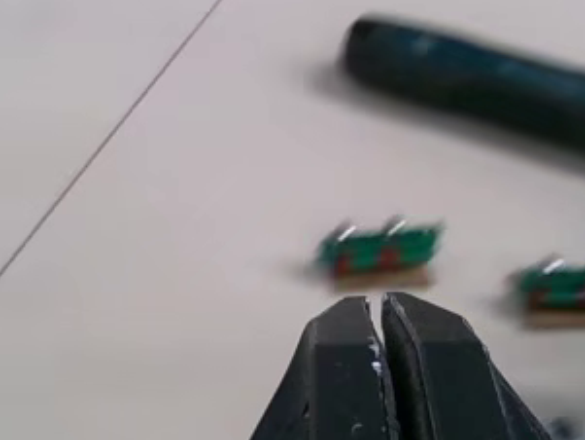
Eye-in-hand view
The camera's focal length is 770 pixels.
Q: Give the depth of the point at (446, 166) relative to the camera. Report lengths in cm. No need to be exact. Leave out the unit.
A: 37
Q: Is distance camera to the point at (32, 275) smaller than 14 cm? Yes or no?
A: no
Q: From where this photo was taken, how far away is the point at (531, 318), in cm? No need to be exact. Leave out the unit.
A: 30
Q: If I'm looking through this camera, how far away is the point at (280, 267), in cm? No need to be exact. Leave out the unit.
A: 31
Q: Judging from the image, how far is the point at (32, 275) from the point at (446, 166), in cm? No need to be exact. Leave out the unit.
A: 20
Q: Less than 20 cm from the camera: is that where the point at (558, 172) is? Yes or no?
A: no
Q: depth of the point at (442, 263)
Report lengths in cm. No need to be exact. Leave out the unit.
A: 32
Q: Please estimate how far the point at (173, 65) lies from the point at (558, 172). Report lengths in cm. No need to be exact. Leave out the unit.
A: 20
